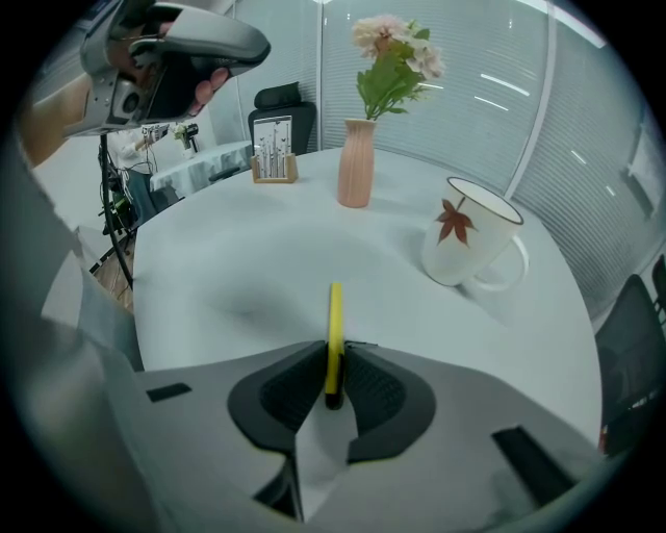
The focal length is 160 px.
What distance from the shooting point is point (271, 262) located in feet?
0.560

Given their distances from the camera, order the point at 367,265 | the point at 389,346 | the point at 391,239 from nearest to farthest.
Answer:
the point at 389,346
the point at 367,265
the point at 391,239

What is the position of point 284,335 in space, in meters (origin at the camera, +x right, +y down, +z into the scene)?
(-0.040, 0.059, 0.119)

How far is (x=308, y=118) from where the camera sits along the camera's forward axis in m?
0.756

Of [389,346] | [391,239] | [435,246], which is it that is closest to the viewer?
[389,346]

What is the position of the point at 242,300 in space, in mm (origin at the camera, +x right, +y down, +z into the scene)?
(-88, 36, 138)

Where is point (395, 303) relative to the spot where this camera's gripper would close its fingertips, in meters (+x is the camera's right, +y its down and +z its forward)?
(0.066, -0.015, 0.033)

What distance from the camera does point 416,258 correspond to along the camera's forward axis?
7.04 inches

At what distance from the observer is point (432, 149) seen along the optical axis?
565 millimetres

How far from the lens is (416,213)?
25.2 centimetres

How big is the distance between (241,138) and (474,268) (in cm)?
224.9

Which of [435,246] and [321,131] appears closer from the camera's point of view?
[435,246]

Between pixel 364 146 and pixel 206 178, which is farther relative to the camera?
pixel 206 178

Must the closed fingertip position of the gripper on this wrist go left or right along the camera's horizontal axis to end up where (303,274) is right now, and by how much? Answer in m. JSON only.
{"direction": "left", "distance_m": 0.024}

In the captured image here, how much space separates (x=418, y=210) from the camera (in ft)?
0.855

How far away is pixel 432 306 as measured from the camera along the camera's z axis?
13.6cm

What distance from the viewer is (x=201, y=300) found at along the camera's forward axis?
0.134 m

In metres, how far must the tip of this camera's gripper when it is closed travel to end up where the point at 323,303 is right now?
0.037

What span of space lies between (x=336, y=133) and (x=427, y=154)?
0.549 m

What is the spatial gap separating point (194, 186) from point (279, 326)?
4.359 feet

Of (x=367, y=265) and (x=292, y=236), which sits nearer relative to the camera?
(x=367, y=265)

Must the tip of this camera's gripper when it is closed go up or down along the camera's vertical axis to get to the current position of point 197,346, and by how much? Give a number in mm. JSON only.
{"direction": "down", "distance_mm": 21}

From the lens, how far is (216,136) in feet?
5.530

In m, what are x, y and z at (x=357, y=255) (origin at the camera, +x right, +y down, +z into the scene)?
(0.028, -0.009, 0.180)

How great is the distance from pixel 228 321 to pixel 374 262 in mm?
160

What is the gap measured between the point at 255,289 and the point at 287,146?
315 mm

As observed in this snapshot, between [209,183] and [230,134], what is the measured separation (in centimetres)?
130.2
